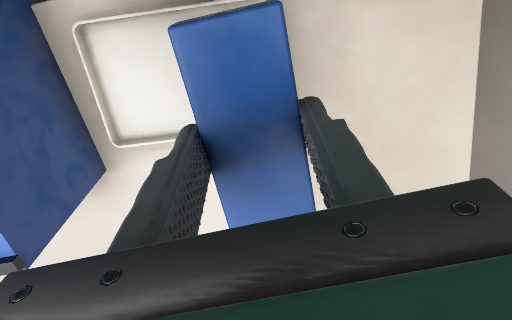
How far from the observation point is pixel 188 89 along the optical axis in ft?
0.52

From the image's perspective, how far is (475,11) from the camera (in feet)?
1.02

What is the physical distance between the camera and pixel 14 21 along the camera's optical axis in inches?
11.24

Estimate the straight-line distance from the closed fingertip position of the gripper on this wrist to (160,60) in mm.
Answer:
185

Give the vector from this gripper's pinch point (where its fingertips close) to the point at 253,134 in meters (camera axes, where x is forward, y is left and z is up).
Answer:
(-0.015, 0.000, -0.003)

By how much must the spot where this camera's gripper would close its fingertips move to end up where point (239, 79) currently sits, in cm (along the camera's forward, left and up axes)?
(-2.7, 0.6, 2.1)

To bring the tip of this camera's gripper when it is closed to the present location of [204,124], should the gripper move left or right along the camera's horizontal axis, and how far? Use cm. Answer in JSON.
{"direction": "left", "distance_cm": 2.3}

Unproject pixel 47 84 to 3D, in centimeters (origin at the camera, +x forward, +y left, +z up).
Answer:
(31.2, 18.5, 6.7)

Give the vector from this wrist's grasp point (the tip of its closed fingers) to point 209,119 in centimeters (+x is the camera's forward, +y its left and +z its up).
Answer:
(-1.9, 2.1, 0.4)

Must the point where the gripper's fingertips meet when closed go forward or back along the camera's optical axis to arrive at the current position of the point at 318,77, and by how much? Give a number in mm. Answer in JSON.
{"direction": "forward", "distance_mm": 152}

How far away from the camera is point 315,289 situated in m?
0.06

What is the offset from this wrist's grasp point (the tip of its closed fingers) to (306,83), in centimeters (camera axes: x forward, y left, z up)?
(15.5, -5.0, 5.9)

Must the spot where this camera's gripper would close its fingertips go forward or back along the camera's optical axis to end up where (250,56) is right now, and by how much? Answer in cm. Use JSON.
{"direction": "back", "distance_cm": 3.2}

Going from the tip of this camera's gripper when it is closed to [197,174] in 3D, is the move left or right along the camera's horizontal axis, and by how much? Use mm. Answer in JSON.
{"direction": "left", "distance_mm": 24}

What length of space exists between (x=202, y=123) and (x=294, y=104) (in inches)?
1.75

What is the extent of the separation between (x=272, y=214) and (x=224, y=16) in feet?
0.34

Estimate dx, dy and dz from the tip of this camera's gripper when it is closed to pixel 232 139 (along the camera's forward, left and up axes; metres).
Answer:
(-0.014, 0.010, -0.005)

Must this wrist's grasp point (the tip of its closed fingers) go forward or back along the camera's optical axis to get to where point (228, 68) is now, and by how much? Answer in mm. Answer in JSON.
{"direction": "back", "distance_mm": 30}

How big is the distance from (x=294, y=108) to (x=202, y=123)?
0.04m

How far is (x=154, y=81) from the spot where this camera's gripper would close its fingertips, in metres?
0.19
